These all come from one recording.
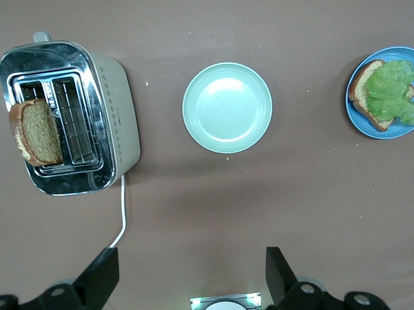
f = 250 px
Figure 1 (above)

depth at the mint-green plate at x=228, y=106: 22.5 inches
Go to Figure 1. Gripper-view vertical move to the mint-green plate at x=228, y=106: up
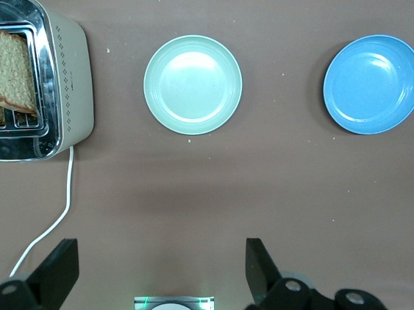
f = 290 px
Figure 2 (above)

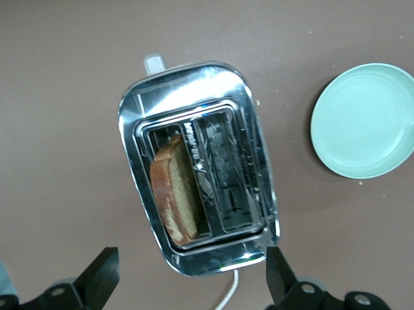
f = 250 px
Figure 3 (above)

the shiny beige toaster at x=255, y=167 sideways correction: right by 2.4 inches
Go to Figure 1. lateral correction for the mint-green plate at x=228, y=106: right
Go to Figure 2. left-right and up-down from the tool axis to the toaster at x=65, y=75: left by 7.0 inches, then up by 5.3 inches
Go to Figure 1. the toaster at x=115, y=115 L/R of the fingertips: left
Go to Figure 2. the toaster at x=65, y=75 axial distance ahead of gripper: 12.1 inches
